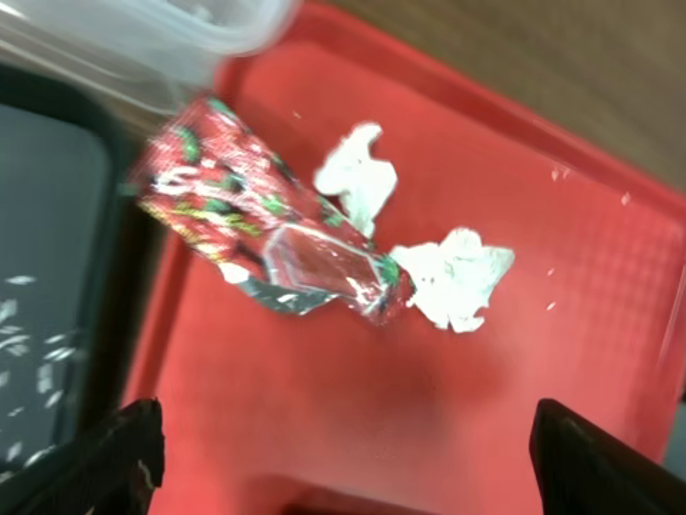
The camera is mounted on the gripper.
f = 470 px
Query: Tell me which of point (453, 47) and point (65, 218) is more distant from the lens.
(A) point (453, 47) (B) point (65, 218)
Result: A
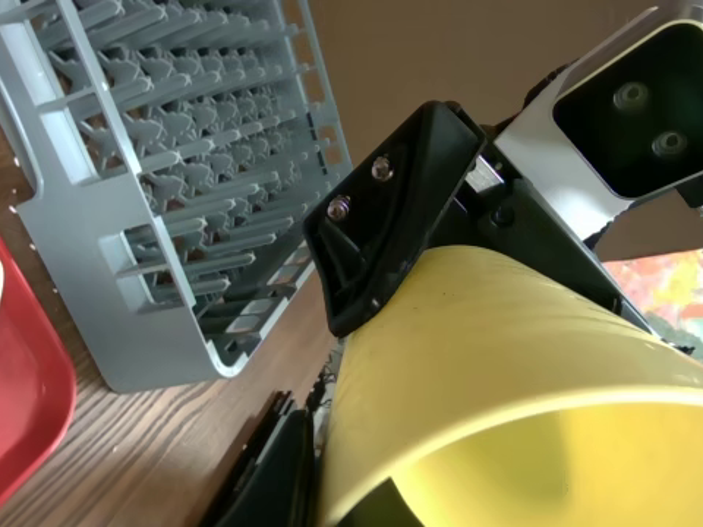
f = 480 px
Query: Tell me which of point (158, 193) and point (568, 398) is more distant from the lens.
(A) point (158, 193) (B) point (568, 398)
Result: A
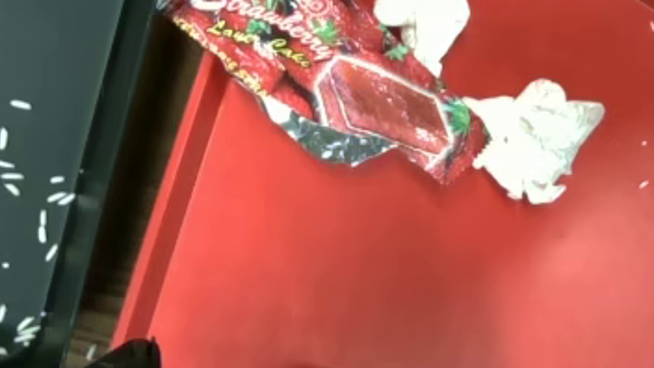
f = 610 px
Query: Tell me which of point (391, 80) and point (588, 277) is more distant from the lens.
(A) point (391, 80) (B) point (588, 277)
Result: B
